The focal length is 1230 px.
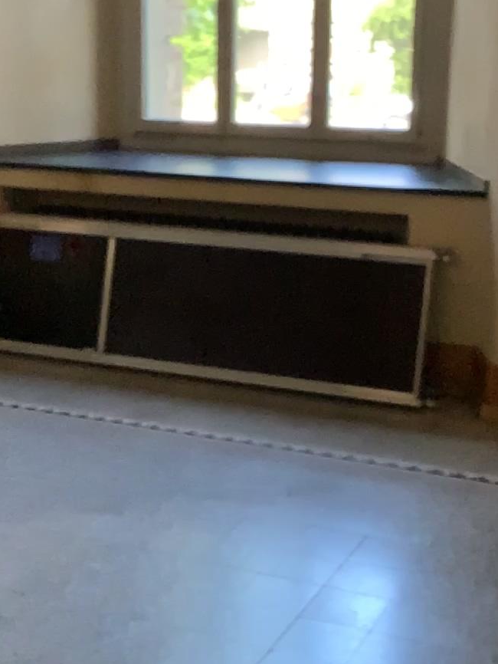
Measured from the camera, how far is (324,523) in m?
3.89

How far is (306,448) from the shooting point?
4.59 m

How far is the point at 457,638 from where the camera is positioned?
317 centimetres

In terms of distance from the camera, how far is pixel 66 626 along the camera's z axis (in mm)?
3198

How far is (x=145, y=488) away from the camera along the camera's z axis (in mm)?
4160

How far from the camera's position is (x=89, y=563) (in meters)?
3.57
